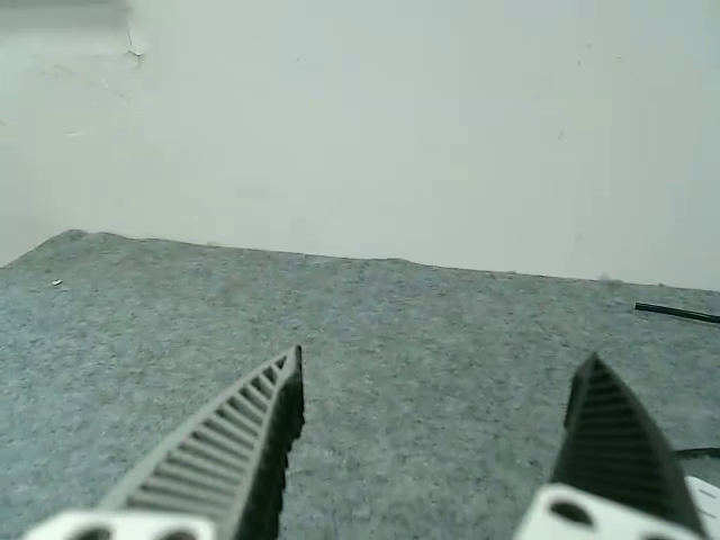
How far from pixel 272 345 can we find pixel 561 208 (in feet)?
0.87

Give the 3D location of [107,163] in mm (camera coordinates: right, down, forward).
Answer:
(-248, -106, 506)

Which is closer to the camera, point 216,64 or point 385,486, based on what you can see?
point 385,486

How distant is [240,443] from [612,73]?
395 millimetres

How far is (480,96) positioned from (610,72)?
93mm

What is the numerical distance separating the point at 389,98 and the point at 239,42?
0.13 m

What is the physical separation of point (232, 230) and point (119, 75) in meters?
0.17

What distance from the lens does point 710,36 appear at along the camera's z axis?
35.2cm

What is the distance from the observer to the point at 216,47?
0.43 metres

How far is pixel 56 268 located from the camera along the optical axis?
0.48 meters

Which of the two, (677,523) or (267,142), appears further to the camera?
(267,142)

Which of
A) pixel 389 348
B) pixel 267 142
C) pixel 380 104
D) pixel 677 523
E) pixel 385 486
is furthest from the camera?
pixel 267 142

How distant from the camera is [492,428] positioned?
0.30 m

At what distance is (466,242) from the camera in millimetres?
463

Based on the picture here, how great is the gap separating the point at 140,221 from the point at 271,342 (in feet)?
0.81

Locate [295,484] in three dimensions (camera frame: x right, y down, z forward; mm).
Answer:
(-32, 111, 264)

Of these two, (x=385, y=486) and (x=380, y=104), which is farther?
(x=380, y=104)

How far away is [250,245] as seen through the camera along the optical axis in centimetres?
51.4

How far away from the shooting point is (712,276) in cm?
42.9

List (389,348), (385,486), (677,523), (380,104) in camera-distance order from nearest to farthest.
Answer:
(677,523) → (385,486) → (389,348) → (380,104)

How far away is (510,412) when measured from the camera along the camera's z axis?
0.31 m

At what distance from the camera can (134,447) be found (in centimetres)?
28.8

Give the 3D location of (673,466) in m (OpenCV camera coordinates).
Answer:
(0.050, 0.031, 0.080)
